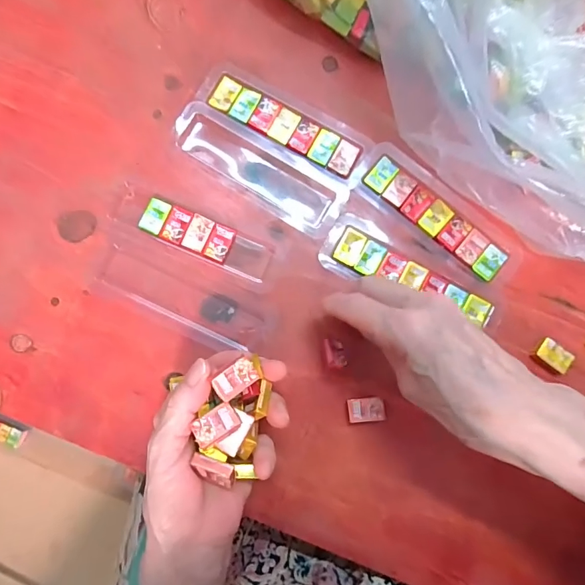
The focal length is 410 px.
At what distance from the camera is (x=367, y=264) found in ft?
1.00

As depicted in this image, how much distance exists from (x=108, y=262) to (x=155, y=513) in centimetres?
17.4

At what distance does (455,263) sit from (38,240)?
0.31 meters

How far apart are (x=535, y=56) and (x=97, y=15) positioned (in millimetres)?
326

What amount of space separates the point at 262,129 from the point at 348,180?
0.248ft

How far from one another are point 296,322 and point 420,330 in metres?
0.10

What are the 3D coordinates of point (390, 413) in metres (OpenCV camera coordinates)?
(0.069, 0.086, 0.291)

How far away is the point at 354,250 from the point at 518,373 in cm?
13.5

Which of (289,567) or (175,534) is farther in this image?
(289,567)

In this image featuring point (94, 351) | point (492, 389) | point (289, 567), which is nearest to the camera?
point (492, 389)

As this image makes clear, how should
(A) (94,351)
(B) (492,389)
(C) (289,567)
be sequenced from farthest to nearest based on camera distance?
1. (C) (289,567)
2. (A) (94,351)
3. (B) (492,389)

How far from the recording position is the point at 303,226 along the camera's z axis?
30.9 cm

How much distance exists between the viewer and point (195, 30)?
13.00 inches

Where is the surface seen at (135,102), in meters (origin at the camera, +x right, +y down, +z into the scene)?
(-0.122, -0.147, 0.315)

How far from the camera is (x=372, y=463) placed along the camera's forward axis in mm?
292

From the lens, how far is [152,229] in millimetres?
295

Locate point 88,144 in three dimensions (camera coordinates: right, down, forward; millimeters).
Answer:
(-155, -112, 306)

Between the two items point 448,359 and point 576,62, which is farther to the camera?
point 576,62

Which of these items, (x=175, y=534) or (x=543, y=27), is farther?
(x=543, y=27)

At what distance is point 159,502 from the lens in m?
0.22

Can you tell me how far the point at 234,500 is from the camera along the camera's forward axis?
0.787 ft

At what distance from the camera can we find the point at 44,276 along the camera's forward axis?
0.29 m

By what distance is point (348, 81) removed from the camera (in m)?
0.34
